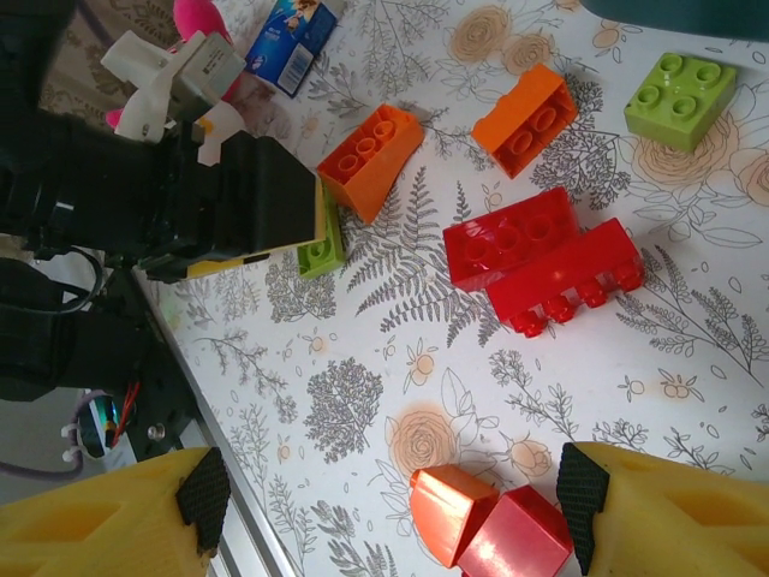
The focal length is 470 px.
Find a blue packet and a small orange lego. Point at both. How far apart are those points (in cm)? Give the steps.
Blue packet: at (297, 36), depth ~ 36.2 cm
Small orange lego: at (453, 515), depth ~ 20.1 cm
Difference across the image ~ 30.9 cm
Depth difference = 36.2 - 20.1 = 16.1 cm
Distance = sqrt(difference across the image**2 + depth difference**2) = sqrt(30.9**2 + 16.1**2) = 34.8 cm
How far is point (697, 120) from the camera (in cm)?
19.7
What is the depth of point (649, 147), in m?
0.223
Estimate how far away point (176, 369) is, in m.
0.373
